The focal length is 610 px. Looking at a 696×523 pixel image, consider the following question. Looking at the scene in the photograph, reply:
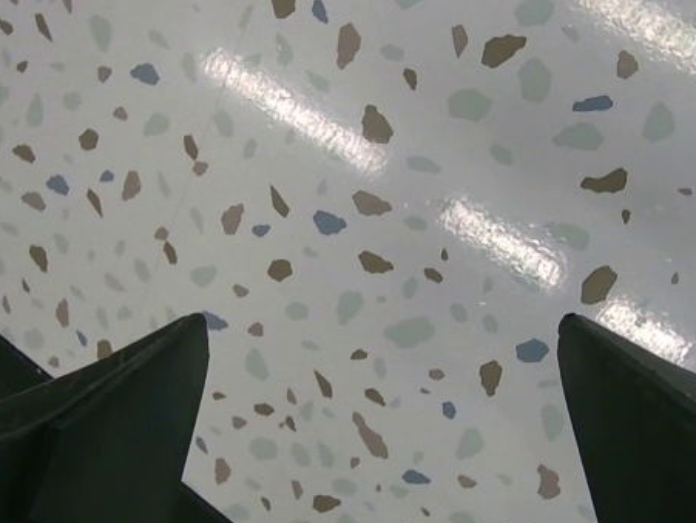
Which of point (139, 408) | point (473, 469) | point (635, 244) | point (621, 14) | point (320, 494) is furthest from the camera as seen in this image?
point (320, 494)

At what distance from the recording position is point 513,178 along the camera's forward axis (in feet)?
0.90

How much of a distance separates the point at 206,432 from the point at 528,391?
21.0 cm

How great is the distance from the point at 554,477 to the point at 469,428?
0.05 m

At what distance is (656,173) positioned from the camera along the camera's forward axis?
24.7 centimetres

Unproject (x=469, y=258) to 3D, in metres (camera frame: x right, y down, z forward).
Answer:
(0.059, -0.002, 0.292)

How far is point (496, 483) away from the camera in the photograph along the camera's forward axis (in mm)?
317

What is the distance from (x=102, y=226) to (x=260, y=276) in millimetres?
115

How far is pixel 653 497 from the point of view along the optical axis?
0.311ft

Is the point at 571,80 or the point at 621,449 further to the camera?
the point at 571,80

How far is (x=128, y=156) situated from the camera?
363mm

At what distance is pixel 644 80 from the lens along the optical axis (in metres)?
0.24

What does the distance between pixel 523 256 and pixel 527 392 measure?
70mm

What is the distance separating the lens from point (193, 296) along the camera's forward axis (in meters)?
0.37

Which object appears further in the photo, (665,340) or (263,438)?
(263,438)

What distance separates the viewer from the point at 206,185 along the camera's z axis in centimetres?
34.6

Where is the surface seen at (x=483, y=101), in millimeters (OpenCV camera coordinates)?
(61, -72, 270)

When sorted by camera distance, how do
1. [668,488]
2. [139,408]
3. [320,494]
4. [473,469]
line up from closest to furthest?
[668,488], [139,408], [473,469], [320,494]

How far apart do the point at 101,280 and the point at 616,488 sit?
357mm

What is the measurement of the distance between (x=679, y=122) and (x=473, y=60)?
3.58 inches

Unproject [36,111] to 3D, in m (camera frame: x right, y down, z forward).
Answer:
(-0.193, -0.093, 0.385)

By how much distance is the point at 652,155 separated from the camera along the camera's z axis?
0.25 meters

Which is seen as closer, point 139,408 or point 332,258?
point 139,408
